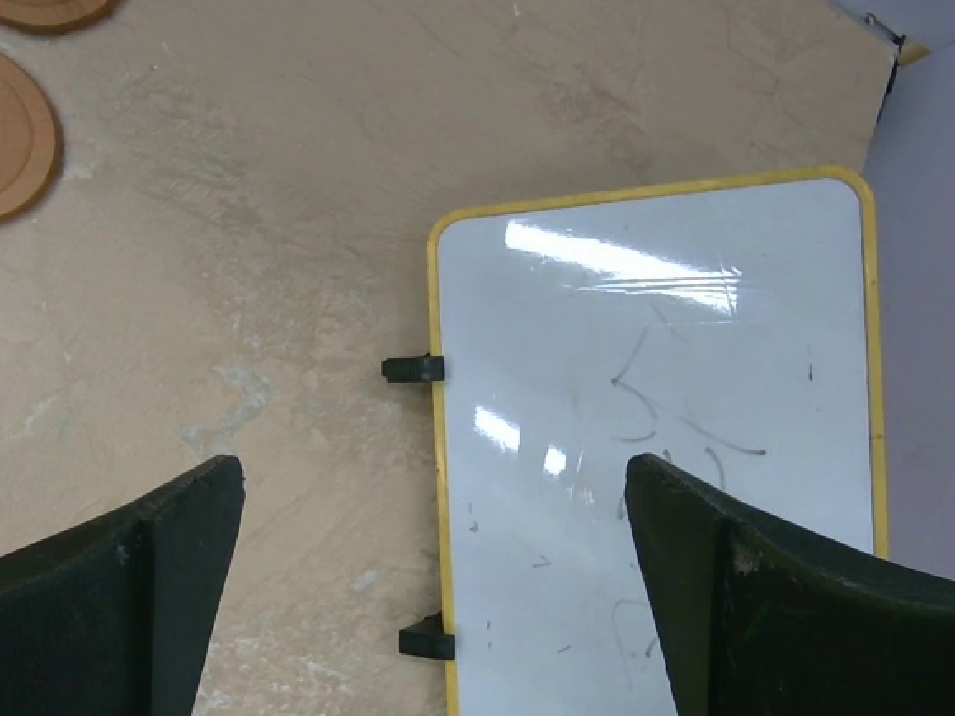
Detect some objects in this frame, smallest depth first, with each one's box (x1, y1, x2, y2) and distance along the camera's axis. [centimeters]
- black plastic clip: [381, 353, 445, 383], 33.6 cm
- black plastic clip: [399, 612, 455, 660], 34.1 cm

